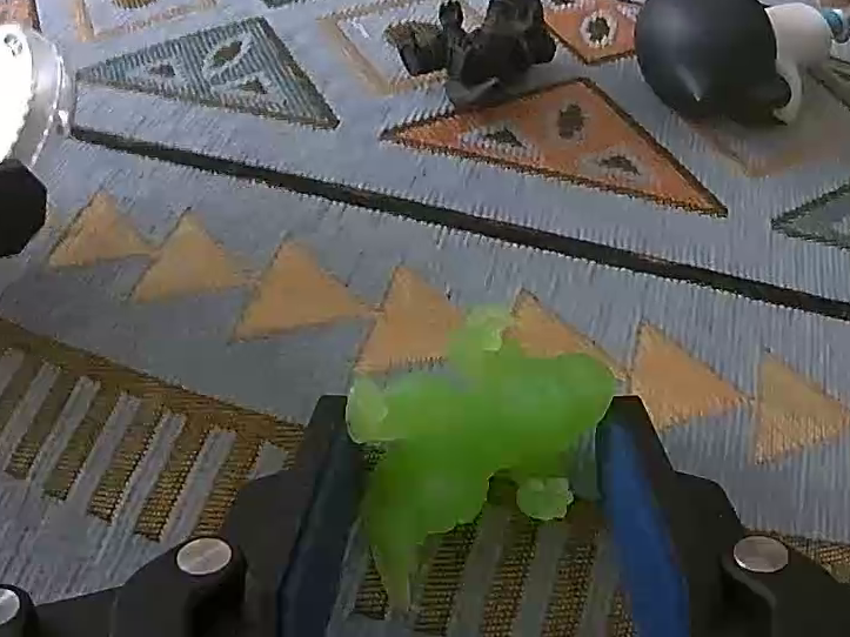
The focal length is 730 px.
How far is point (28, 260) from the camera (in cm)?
14.5
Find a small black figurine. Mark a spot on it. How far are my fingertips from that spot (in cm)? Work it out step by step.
Where the fingertips would meet: at (476, 433), depth ≈ 12.9 cm
Small black figurine: at (511, 37), depth ≈ 17.6 cm
Forward = object depth - fingertip depth = 17.6 - 12.9 = 4.7 cm
Right of the fingertips ≈ 0.9 cm
Down from the fingertips ≈ -8.5 cm
Total distance = √(forward² + right² + down²) = √(4.7² + 0.9² + (-8.5)²) = 9.8 cm
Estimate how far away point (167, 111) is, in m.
0.178
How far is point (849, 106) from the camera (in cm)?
20.1
